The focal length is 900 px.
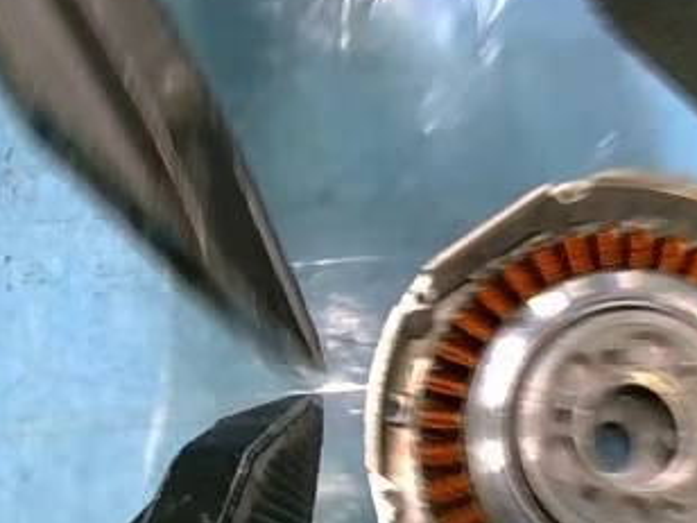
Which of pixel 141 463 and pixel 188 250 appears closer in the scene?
pixel 188 250

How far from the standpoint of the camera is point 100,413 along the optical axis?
0.18m

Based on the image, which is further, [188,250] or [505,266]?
[505,266]

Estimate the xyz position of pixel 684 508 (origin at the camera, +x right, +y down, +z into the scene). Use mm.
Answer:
(56, 41, 142)

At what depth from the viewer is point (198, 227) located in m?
0.09

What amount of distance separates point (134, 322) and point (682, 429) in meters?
0.11

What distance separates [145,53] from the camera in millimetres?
97

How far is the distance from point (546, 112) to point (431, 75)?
2.7 centimetres

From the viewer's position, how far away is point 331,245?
0.628 ft

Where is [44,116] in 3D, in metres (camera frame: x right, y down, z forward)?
(-0.030, -0.014, 0.096)

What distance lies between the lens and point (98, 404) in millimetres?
181

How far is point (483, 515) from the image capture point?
14.6 centimetres

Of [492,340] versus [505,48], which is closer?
[492,340]

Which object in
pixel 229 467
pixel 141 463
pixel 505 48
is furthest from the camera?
pixel 505 48

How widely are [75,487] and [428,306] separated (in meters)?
0.08

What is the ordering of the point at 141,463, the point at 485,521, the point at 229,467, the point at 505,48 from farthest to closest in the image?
the point at 505,48 > the point at 141,463 > the point at 485,521 > the point at 229,467

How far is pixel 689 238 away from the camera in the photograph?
157 millimetres

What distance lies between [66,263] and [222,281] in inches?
4.28

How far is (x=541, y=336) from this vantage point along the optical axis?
0.501 ft

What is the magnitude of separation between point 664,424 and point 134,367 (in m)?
0.10

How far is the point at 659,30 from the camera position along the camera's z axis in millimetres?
130

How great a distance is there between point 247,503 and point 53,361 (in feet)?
0.39

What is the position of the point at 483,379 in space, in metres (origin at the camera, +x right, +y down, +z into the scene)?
(0.023, 0.020, 0.152)
